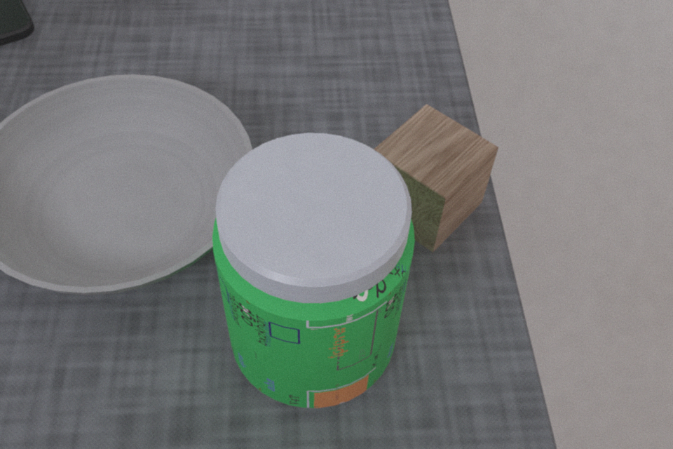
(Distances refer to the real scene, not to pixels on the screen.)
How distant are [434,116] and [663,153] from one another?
1072 mm

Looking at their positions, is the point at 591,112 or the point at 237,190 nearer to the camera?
the point at 237,190

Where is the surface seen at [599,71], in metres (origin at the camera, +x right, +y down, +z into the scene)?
(0.526, -0.305, 1.433)

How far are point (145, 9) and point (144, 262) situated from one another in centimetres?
21.8

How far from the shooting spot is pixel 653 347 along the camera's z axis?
3.497 ft

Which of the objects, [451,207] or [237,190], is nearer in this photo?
[237,190]

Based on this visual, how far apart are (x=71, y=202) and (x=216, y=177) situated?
0.264 ft

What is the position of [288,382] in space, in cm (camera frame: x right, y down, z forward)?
(-2.0, 6.7, 30.5)

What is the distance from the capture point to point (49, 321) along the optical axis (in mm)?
353

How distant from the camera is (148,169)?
16.09 inches

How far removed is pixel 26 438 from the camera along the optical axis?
0.318m

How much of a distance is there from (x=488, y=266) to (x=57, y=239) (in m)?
0.229

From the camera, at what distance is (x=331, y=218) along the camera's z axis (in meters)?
0.263

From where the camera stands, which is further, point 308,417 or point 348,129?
point 348,129

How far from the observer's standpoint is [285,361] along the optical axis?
11.40 inches

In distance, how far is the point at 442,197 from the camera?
0.349 metres

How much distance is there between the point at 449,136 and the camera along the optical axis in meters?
0.372

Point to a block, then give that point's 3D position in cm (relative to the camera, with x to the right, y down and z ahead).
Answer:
[439,172], at (5.2, -2.6, 35.7)
